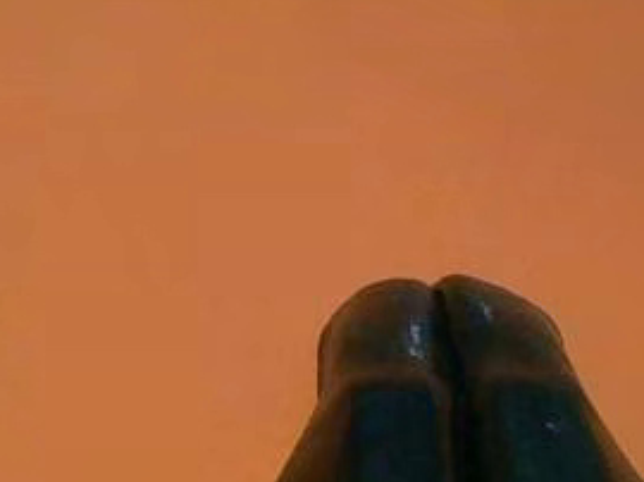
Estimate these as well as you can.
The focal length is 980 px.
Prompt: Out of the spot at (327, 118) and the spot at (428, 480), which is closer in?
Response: the spot at (428, 480)

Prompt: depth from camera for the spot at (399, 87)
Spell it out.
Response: five inches

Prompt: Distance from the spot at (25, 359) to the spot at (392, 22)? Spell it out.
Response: three inches

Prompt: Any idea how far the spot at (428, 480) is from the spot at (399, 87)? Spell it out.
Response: three inches

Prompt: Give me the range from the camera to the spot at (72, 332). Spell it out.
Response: five inches

